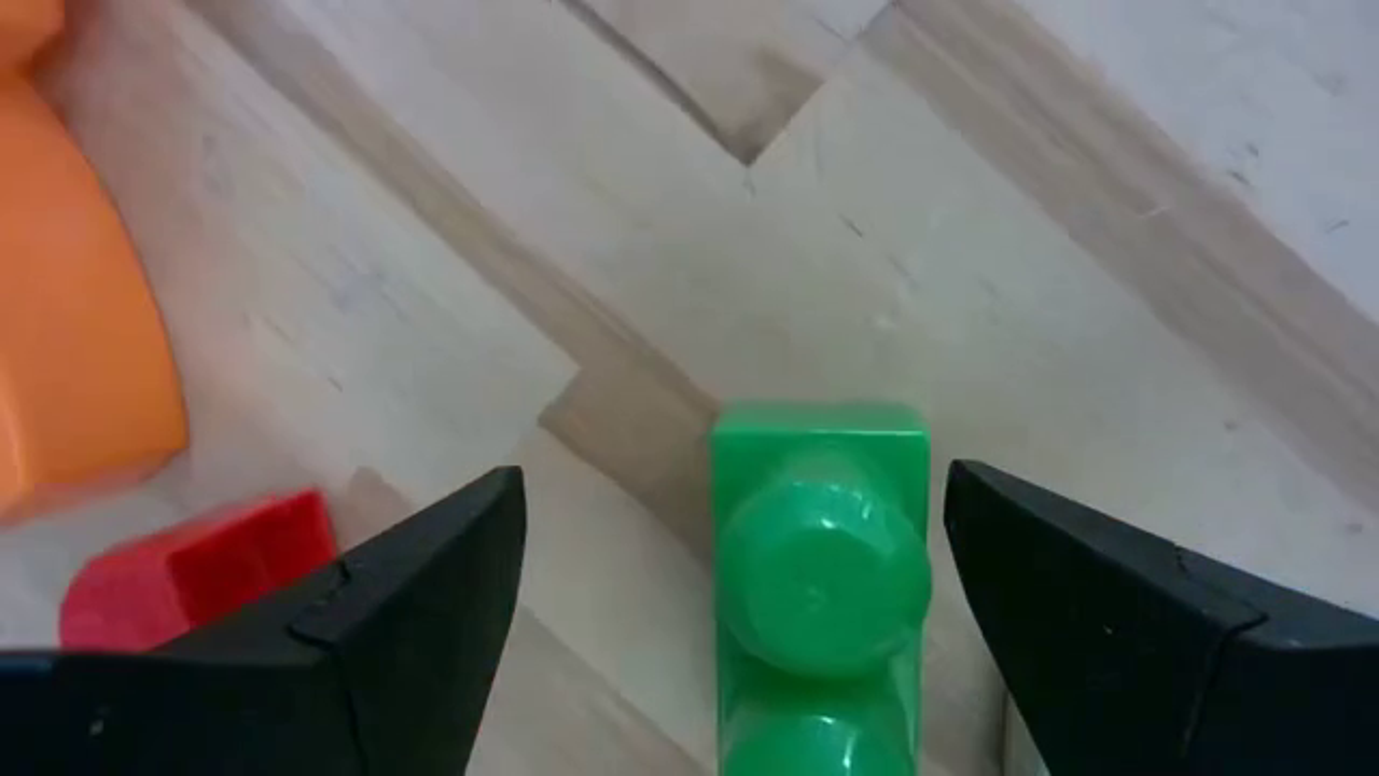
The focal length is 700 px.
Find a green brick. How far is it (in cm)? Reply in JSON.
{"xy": [819, 563], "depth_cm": 8.6}
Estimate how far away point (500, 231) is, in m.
0.12
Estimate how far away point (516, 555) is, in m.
0.10
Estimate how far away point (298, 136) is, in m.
0.13
